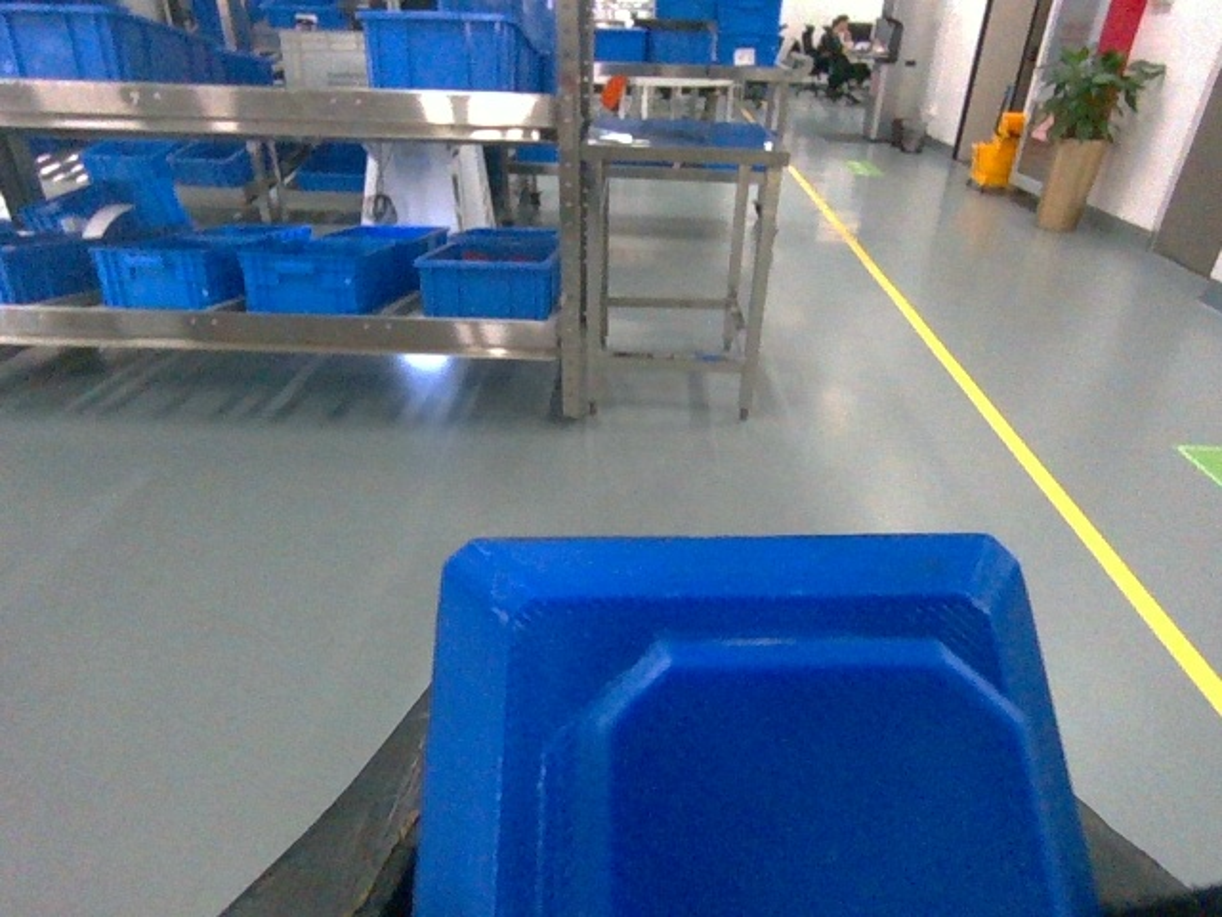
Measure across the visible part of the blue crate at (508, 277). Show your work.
Real span ≈ 36.0 cm
Endpoints: (420, 275), (558, 279)
Apparent span = √((558 - 420)² + (279 - 275)²) = 138 px
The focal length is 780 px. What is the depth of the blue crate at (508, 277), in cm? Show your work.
Depth = focal length × real span / apparent span = 780 × 36.0 / 138 = 203.5 cm
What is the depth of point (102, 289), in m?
2.260
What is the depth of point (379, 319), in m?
2.048
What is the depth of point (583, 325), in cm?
243.8
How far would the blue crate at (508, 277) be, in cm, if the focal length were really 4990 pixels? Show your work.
Depth = focal length × real span / apparent span = 4990 × 36.0 / 138 = 1301.7 cm
